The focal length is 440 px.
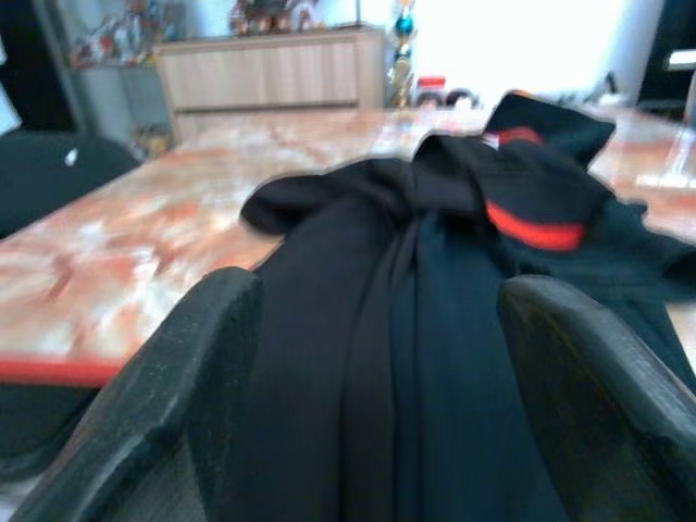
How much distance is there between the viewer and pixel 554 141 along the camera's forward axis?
1.382ft

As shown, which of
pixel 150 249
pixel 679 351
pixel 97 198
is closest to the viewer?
pixel 679 351

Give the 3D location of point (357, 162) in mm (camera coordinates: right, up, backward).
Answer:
(5, 88, -390)

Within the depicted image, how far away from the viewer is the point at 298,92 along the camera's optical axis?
3.774 feet

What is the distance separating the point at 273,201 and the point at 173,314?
0.324m

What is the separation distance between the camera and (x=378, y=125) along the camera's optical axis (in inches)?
34.54

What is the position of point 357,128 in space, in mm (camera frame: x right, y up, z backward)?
(10, 258, -858)

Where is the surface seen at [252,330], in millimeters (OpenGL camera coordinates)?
(-20, -14, -90)

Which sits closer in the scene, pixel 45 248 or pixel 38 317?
pixel 38 317

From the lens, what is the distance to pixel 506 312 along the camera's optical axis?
0.099 metres

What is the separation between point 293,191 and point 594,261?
9.45 inches

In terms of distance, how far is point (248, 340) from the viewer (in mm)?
87

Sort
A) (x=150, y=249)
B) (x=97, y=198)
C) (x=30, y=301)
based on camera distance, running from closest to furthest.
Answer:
(x=30, y=301) < (x=150, y=249) < (x=97, y=198)

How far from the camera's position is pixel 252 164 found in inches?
26.17

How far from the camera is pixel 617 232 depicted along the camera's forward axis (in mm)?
307

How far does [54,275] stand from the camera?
0.368 m

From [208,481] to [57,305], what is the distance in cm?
32.5

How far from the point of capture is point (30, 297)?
33.9 cm

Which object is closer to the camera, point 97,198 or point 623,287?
point 623,287

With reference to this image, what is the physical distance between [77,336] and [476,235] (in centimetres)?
27.5

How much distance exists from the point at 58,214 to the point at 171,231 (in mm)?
181

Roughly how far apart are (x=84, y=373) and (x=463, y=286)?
0.231 metres

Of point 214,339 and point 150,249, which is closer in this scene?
point 214,339
